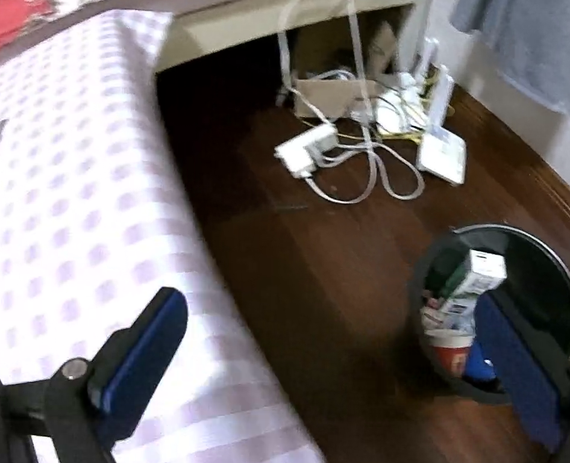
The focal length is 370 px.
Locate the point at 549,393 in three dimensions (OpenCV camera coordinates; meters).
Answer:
(0.056, 0.038, 0.059)

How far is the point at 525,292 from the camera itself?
0.472m

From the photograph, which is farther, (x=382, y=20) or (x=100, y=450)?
(x=382, y=20)

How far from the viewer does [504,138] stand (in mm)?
772

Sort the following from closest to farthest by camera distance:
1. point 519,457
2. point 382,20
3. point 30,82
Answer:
point 30,82
point 519,457
point 382,20

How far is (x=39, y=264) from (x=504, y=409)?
0.696m

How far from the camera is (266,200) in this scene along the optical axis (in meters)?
0.778

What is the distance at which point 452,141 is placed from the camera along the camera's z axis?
793mm

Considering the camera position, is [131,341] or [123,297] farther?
[123,297]

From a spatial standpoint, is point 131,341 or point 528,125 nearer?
point 131,341

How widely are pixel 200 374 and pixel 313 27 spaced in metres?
0.957

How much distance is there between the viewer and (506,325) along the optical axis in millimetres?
84

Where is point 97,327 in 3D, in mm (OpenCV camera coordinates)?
(-113, 59, 195)

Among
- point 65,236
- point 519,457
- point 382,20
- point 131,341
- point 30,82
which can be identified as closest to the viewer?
point 131,341

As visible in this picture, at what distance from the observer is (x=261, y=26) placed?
2.111 feet

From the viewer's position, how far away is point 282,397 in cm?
21.8

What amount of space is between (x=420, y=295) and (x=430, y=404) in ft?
0.926

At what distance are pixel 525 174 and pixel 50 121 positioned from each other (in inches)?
36.86

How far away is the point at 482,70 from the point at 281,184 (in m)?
0.570

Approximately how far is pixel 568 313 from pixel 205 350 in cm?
45.9

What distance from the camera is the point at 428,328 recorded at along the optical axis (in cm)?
54.3

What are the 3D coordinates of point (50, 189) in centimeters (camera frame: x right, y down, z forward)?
(-19.3, -2.8, 25.6)

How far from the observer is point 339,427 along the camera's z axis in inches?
21.30
